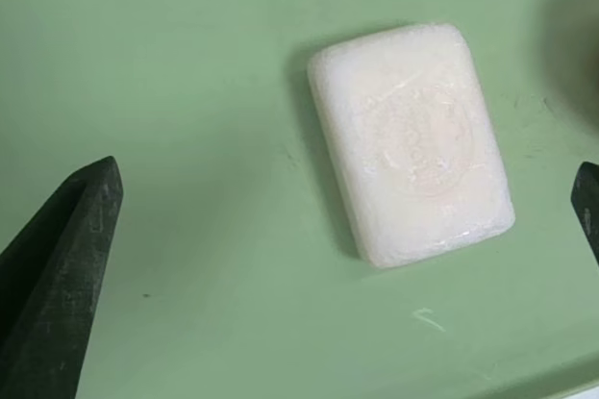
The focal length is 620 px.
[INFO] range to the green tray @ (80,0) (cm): 25.0
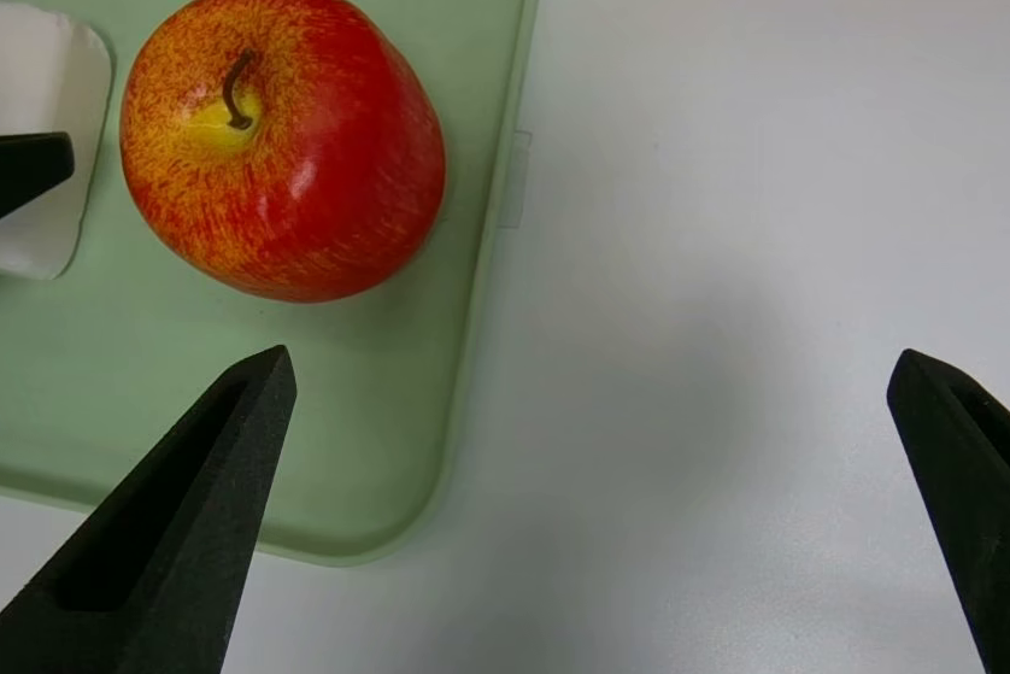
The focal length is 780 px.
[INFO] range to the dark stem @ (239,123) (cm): 19.2
